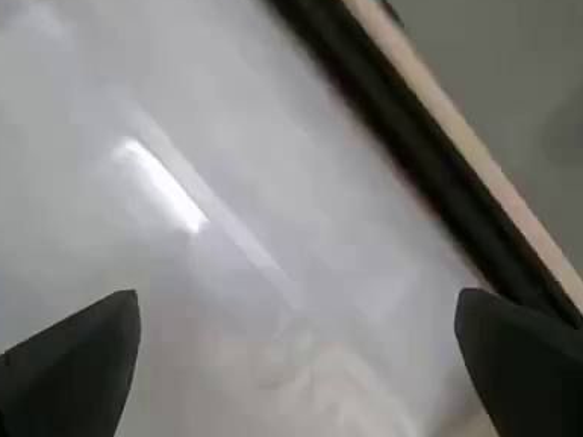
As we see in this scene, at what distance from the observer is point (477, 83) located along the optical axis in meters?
1.258

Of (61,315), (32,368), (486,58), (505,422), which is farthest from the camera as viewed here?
(486,58)

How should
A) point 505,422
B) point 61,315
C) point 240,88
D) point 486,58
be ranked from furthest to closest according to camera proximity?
1. point 486,58
2. point 240,88
3. point 61,315
4. point 505,422

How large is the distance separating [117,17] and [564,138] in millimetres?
1350

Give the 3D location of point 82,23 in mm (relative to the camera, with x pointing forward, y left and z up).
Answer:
(218, 95, 89)

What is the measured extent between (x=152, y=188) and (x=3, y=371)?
0.159m

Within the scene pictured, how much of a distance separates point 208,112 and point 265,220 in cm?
5.7

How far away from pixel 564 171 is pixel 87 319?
143.2 cm

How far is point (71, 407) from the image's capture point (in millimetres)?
73

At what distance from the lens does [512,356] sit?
89 millimetres

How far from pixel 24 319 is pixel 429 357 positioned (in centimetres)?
19.0

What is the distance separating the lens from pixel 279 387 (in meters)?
0.227

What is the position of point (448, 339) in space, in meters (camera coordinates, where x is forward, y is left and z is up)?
(0.252, -0.078, -0.061)

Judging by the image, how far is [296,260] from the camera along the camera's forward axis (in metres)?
0.235

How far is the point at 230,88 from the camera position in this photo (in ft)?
0.764

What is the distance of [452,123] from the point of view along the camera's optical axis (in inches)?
9.50

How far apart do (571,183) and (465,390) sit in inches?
49.05

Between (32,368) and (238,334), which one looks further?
(238,334)

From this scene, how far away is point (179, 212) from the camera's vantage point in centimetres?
22.2

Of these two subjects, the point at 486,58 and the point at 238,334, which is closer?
the point at 238,334

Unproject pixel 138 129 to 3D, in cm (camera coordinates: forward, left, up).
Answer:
(22.0, 7.0, 4.1)

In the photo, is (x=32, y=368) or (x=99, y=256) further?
(x=99, y=256)

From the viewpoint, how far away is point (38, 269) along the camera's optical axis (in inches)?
8.01
